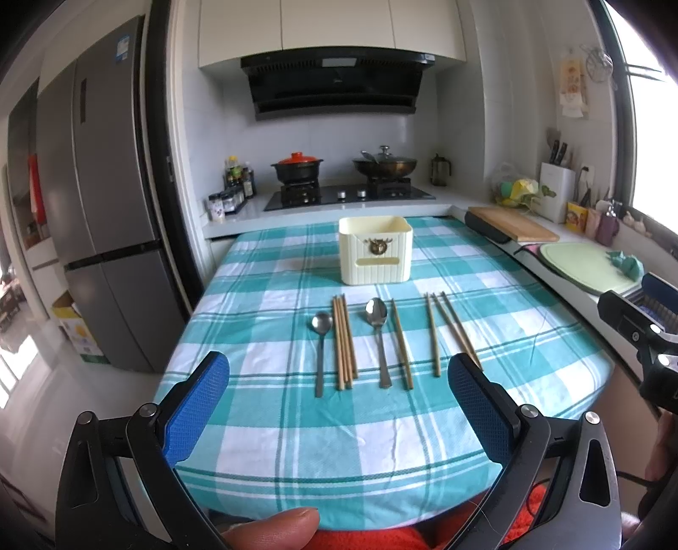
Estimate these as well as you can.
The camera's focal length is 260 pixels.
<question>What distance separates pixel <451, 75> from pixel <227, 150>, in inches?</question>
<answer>52.4 in</answer>
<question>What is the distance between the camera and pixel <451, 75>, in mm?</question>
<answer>994 mm</answer>
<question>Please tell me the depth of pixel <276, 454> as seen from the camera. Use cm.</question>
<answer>26.4 cm</answer>
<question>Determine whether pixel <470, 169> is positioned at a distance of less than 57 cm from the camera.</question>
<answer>nope</answer>
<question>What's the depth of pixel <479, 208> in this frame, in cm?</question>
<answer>87.8 cm</answer>
